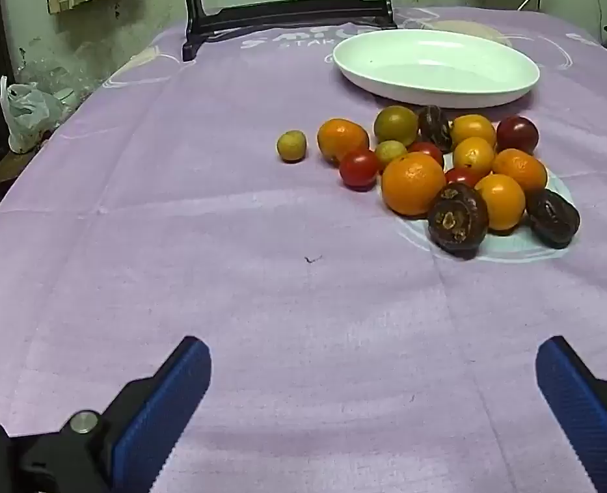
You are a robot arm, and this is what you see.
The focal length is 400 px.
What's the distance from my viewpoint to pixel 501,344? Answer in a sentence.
From the viewpoint of this photo, pixel 501,344 is 7.6 inches away.
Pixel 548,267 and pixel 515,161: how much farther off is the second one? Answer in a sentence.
The depth of pixel 515,161 minus the depth of pixel 548,267 comes out to 1.3 inches.
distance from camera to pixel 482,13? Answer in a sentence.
The distance from the camera to pixel 482,13 is 25.3 inches.
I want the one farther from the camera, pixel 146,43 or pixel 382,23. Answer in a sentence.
Given pixel 146,43 and pixel 382,23, the farther one from the lens is pixel 146,43.
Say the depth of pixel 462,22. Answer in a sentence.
The camera sees pixel 462,22 at a depth of 23.6 inches.
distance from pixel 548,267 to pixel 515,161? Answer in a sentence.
The distance from pixel 548,267 to pixel 515,161 is 3.3 inches.
